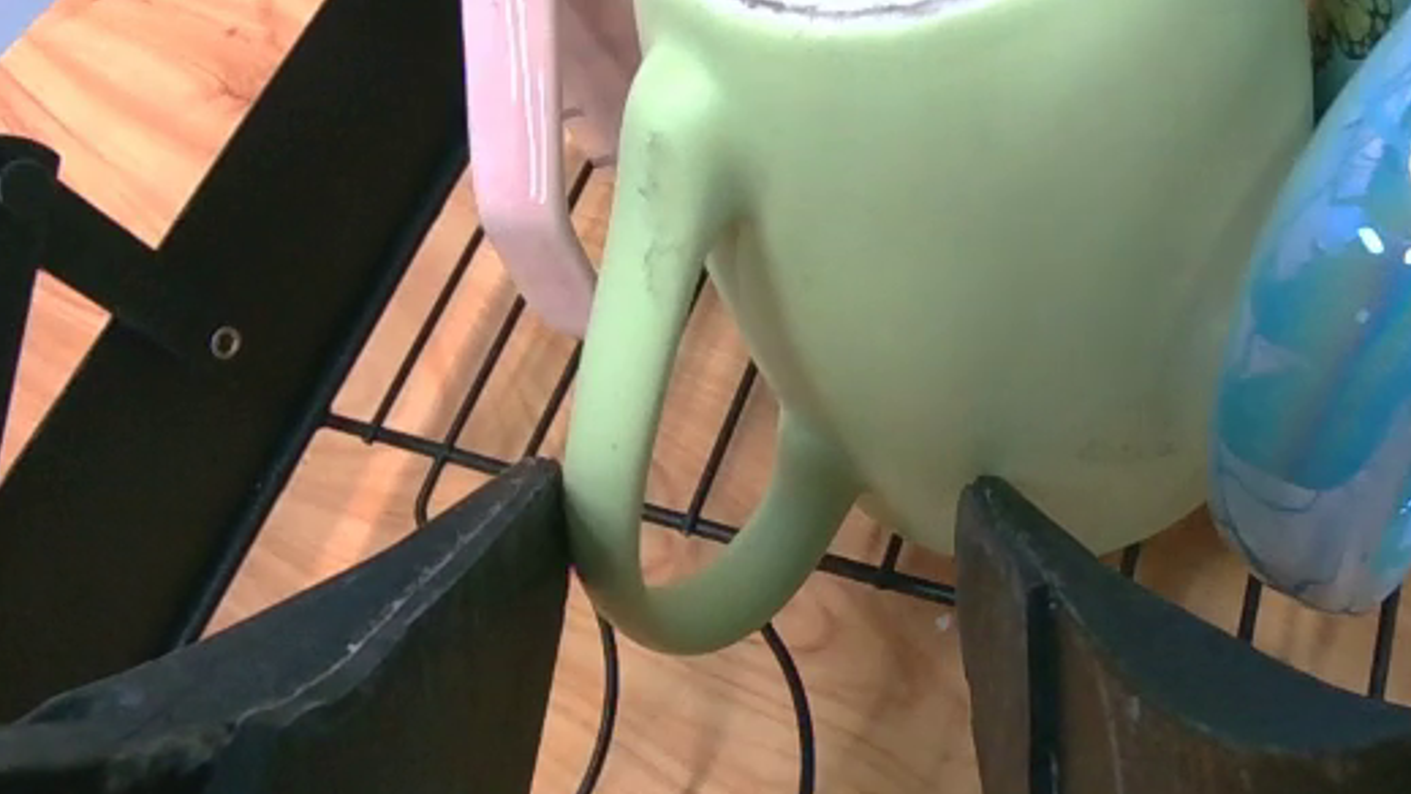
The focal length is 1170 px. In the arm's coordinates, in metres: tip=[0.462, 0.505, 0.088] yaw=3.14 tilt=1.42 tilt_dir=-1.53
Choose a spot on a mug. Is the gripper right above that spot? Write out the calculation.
Mug: pixel (971, 101)
Where the gripper would land: (757, 479)
Gap right in the picture ≈ 0.037 m
Gap up in the picture ≈ 0.007 m
Picture right, in the arm's axes = (cos(yaw), sin(yaw)) = (cos(3.14), sin(3.14)) = (-1.000, 0.002)
Picture up, in the arm's axes = (-sin(yaw), cos(yaw)) = (-0.002, -1.000)
Move = gap right × picture right + gap up × picture up = 0.037 × (-1.000, 0.002) + 0.007 × (-0.002, -1.000) = (-0.037, -0.007) m
Goal = tip + move = (0.462, 0.505) + (-0.037, -0.007) = (0.425, 0.498) m
Length of the move = √((-0.037)² + (-0.007)²) = 0.038 m
Lined up (within 0.02 m)? 0.038 ≥ 0.02, so no
